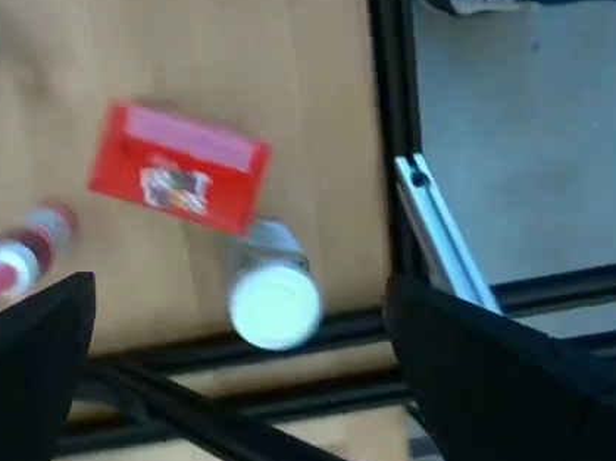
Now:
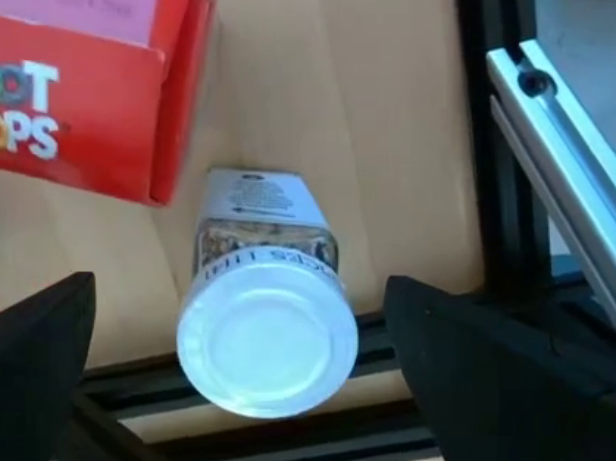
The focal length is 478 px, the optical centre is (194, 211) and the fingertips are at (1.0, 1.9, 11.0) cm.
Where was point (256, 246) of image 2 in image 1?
[272, 259]
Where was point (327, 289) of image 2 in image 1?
[307, 282]
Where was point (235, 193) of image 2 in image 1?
[257, 232]
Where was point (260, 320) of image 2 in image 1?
[275, 296]
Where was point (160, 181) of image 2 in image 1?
[242, 226]
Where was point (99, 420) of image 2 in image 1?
[150, 376]
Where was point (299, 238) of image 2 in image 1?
[290, 258]
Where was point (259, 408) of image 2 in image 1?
[270, 344]
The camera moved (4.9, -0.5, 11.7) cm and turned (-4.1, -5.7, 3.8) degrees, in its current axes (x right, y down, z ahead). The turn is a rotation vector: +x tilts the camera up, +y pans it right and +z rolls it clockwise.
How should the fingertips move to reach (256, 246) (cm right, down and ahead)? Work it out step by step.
Match in image 1: (272, 259)
Lens distortion: small
With the camera's turn undone = (272, 259) rotated by (4.1, 5.7, -3.8) degrees = (323, 218)
Disparity in x = 323 - 256 = 67 px
Pixels from centre = 323 - 194 = 129 px
Depth = (focal length * move right - pixels from centre * move ahead) / disparity = (478 * 4.9 - 129 * 11.7) / 67 = (2342.2 - 1509.3) / 67 = 832.9 / 67 = 12.4 cm
Right of the camera = (x - centre x) * depth / focal length = (256 - 194) * 12.4 / 478 = 1.6 cm
Down from the camera = (y - centre y) * depth / focal length = (246 - 211) * 12.4 / 478 = 0.9 cm
Offset = (right, down, depth) - fingertips = (1.6, 0.9, 12.4) - (1.0, 1.9, 11.0) = (0.6, -1.0, 1.4) cm
Between the fingers? no
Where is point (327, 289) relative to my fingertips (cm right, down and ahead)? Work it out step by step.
Match in image 1: (307, 282)
Lens distortion: small
With the camera's turn undone = (307, 282) rotated by (4.1, 5.7, -3.8) degrees = (361, 240)
Disparity in y = 240 - 289 = -49 px
Pixels from centre = 240 - 211 = 29 px
Depth = (focal length * move down - pixels from centre * move ahead) / disparity = (478 * (-0.5) - 29 * 11.7) / (-49) = (-239 - 339.3) / (-49) = -578.3 / (-49) = 11.8 cm
Right of the camera = (x - centre x) * depth / focal length = (327 - 194) * 11.8 / 478 = 3.3 cm
Down from the camera = (y - centre y) * depth / focal length = (289 - 211) * 11.8 / 478 = 1.9 cm
Offset = (right, down, depth) - fingertips = (3.3, 1.9, 11.8) - (1.0, 1.9, 11.0) = (2.3, 0.0, 0.8) cm
Between the fingers? maybe
